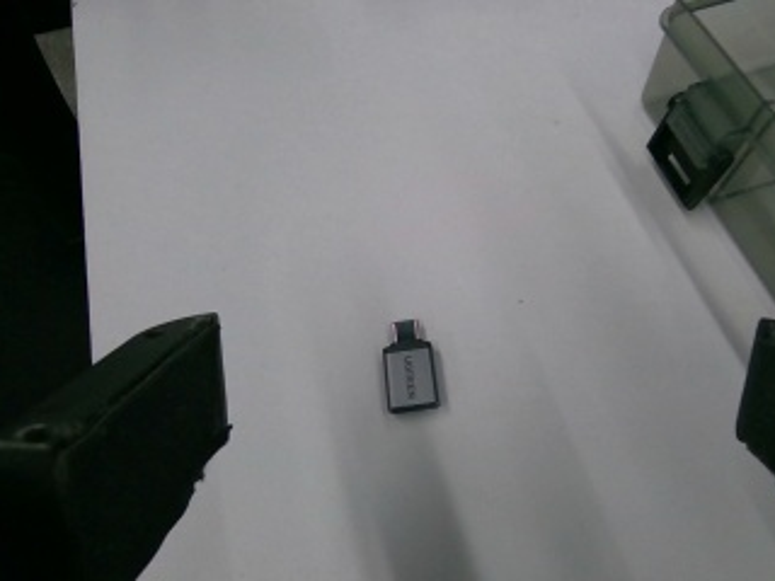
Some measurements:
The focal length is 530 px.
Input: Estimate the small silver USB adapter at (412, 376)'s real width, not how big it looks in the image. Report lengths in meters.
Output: My estimate is 0.014 meters.
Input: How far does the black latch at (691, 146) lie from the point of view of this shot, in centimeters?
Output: Roughly 15.5 centimeters from the viewpoint.
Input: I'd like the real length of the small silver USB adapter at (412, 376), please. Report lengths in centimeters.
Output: It's about 2.7 centimeters long.
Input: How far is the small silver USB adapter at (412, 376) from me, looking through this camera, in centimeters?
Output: Approximately 14.8 centimeters.
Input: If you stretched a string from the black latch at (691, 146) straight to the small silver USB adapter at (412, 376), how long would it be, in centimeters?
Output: I get 10.6 centimeters.
